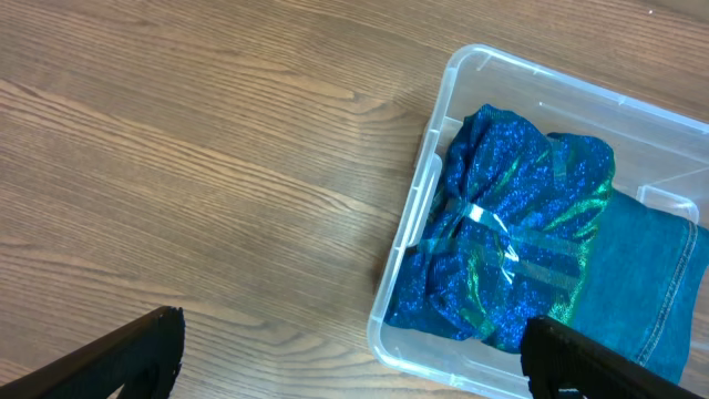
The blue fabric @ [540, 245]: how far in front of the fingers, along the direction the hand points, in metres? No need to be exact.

Something like 0.20 m.

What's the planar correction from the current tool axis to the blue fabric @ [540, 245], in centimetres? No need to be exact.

It's 16 cm to the right and 10 cm down in the gripper's frame.

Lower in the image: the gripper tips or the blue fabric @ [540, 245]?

The gripper tips are lower in the image.

